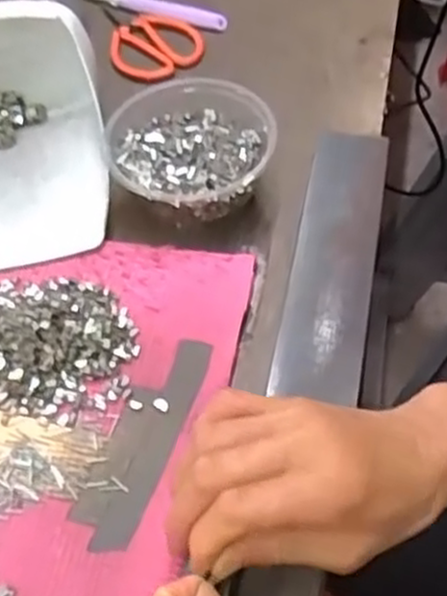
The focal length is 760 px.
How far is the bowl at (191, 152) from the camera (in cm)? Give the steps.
Edge pixels: (105, 141), (276, 141)
Real size ≈ 11.1 cm
Size in pixels = 276 − 105 = 171 px
Distance from the camera = focal length × real size ÷ size in pixels = 760 × 11.1 ÷ 171 = 49.3 cm
